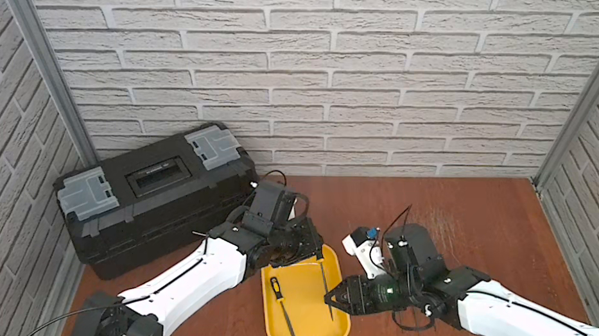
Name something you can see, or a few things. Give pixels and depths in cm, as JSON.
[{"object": "black plastic toolbox", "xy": [119, 215], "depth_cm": 92.9}]
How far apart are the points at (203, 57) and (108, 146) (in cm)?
38.4
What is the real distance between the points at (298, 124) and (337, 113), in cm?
10.0
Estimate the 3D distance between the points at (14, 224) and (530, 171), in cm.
123.8
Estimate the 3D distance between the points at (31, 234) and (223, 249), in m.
0.57
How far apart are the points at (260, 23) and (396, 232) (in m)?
0.53
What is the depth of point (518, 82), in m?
1.05
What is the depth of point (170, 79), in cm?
104.9
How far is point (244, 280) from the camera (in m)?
0.66
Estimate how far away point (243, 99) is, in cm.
109.0
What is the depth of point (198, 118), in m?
1.14
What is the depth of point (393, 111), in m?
1.12
